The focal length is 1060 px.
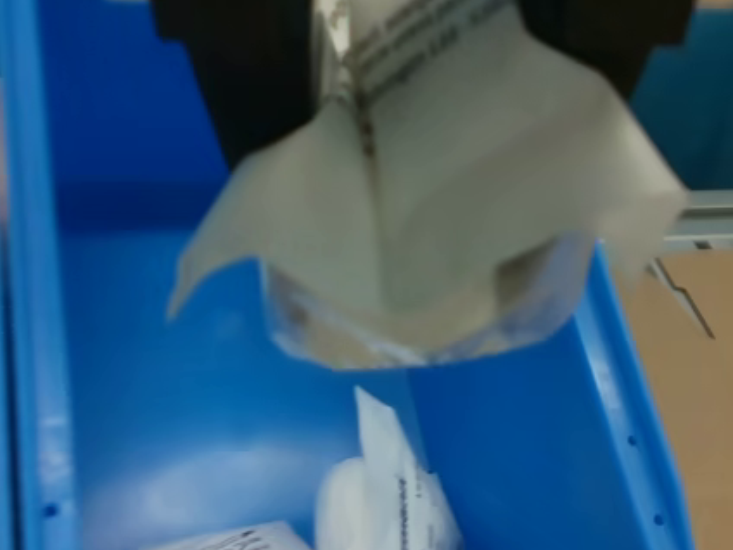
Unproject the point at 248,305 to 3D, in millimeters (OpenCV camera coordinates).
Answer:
(-44, 11, 399)

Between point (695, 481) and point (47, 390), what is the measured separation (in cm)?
28.7

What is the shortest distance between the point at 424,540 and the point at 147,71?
0.558 feet

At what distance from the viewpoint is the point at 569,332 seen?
0.922 ft

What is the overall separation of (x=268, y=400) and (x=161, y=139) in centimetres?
9.9

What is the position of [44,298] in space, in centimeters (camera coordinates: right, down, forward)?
(-7.1, 0.5, 23.6)

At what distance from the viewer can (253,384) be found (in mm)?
379

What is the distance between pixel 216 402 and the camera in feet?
1.22

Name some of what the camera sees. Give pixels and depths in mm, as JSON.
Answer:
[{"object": "bin", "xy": [637, 467], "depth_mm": 261}]

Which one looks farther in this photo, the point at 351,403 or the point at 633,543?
the point at 351,403

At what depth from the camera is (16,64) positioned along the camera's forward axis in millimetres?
270

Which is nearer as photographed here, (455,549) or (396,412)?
(455,549)

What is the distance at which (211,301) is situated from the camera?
1.297ft

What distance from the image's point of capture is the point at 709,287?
51.2cm

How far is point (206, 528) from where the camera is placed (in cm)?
34.0

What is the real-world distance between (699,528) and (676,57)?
31.8 cm

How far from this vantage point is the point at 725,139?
27.50 inches

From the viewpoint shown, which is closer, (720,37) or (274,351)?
(274,351)
